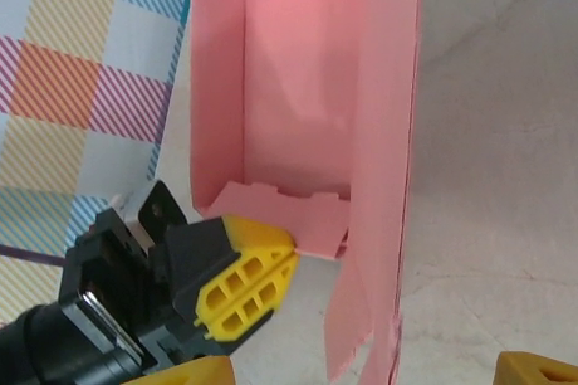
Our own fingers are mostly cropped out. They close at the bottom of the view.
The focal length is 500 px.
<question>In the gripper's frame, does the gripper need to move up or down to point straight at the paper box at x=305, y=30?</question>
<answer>up</answer>
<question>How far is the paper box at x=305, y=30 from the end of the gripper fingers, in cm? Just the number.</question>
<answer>24.1</answer>
